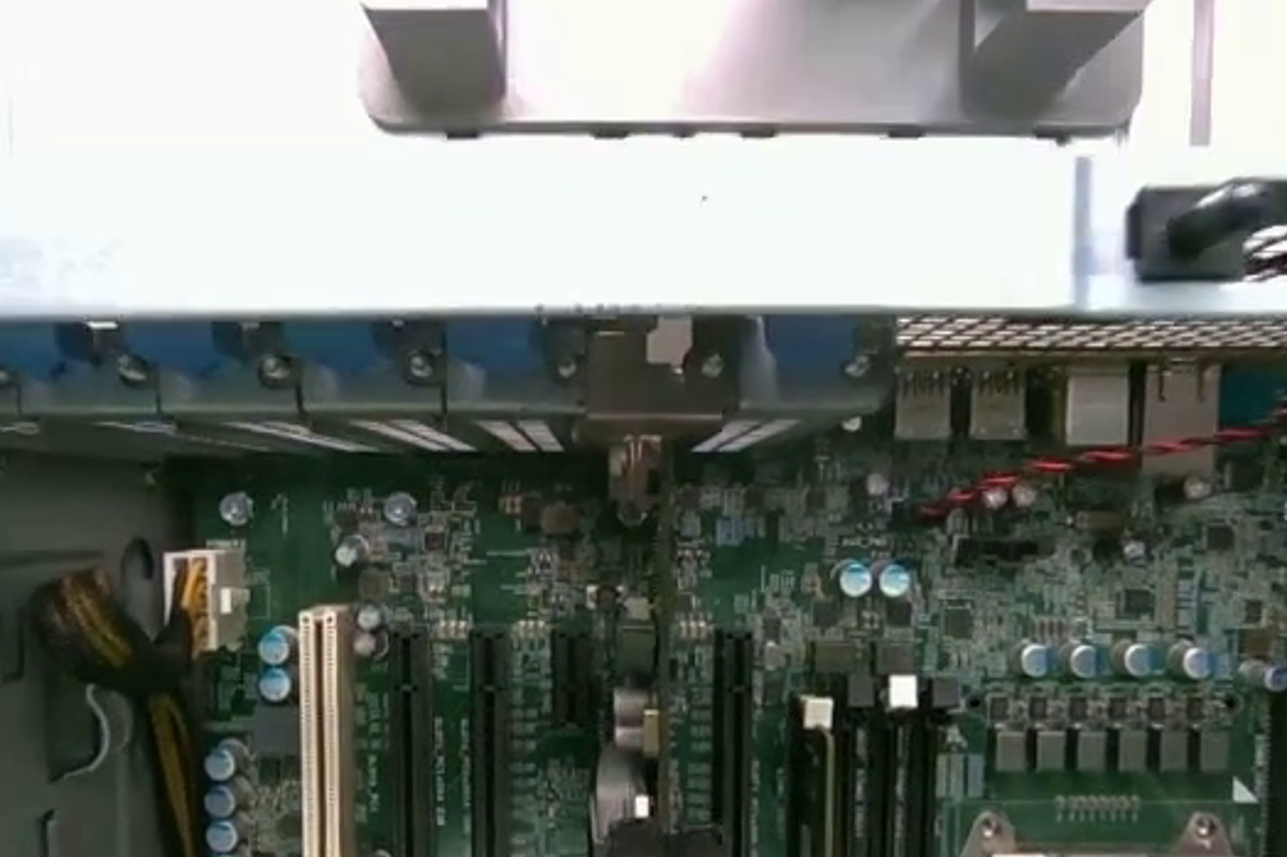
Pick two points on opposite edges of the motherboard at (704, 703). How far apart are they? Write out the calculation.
True size ≈ 27.4 cm
Edge pixels: (205, 680), (1270, 731)
Size in the image = sqrt((1270 - 205)^2 + (731 - 680)^2) = 1066 px
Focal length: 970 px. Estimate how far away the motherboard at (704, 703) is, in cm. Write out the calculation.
Distance from the camera = focal length * true size / size in the image = 970 * 27.4 / 1066 = 24.9 cm
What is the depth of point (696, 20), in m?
0.252
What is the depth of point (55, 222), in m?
0.093
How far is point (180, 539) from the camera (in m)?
0.245
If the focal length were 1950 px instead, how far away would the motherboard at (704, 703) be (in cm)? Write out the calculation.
Distance from the camera = focal length * true size / size in the image = 1950 * 27.4 / 1066 = 50.1 cm
